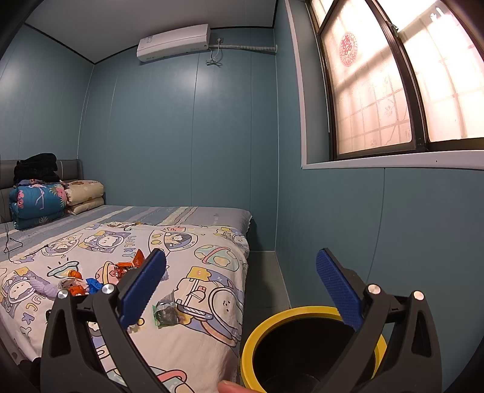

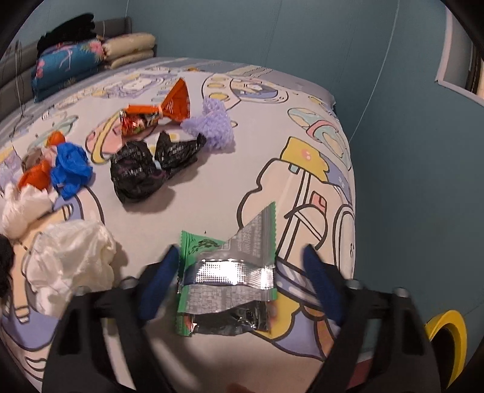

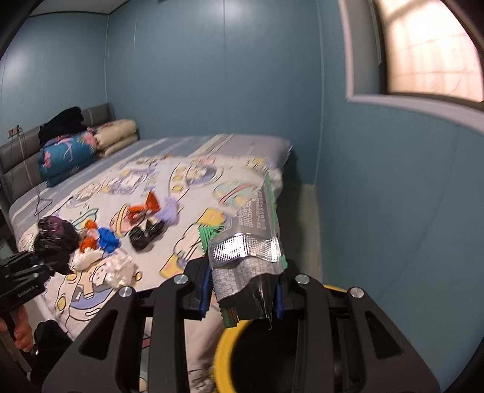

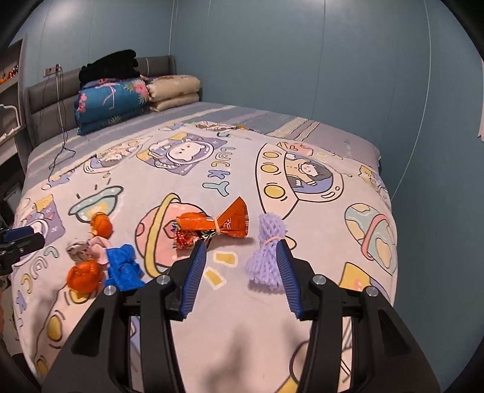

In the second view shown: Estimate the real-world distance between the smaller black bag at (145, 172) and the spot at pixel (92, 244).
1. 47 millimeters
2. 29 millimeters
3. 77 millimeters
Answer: 3
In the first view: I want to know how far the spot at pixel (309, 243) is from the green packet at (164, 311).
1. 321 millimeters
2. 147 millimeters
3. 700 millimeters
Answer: 3
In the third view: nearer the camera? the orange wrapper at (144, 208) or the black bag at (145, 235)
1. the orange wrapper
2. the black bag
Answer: 2
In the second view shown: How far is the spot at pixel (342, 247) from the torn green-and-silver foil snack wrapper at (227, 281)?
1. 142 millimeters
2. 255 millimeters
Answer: 1
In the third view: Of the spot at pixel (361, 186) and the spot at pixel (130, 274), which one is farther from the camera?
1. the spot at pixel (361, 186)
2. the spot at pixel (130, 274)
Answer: 1
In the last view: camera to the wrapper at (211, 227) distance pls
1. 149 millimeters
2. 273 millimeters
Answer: 2
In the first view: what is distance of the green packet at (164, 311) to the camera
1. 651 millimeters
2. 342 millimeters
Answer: 2
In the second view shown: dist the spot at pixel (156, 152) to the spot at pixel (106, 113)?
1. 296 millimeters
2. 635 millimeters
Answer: 1
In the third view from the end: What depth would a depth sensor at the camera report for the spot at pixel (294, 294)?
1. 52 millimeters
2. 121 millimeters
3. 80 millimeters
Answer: 2
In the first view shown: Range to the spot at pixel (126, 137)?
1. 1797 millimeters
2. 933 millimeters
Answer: 1
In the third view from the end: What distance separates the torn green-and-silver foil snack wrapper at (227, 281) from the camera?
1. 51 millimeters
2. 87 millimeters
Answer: 2
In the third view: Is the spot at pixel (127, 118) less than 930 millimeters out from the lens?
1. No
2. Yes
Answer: 1
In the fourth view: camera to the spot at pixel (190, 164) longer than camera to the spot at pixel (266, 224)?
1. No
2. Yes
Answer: 2
